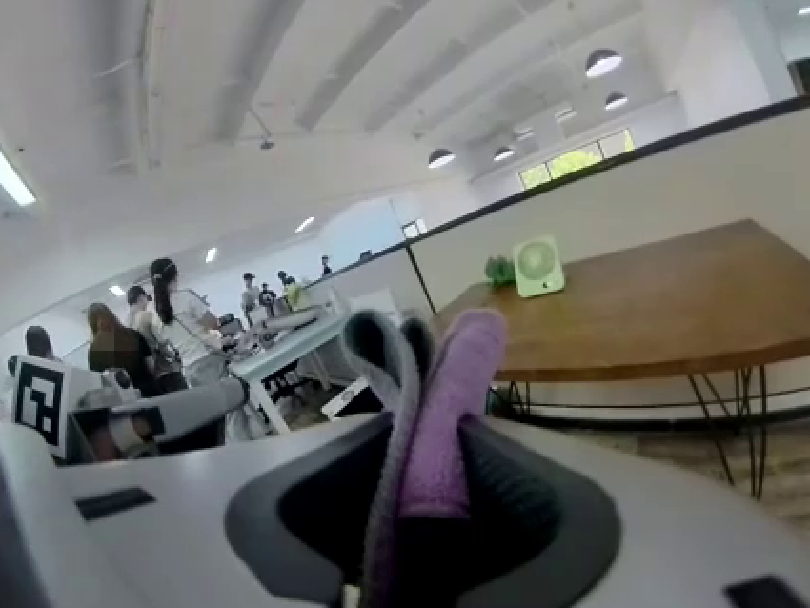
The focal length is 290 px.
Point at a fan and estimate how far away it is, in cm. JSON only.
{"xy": [538, 269], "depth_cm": 77.3}
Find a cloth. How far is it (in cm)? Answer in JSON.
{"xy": [433, 414], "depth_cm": 9.2}
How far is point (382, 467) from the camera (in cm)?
8.7
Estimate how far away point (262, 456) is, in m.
0.066
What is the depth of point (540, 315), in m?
0.651
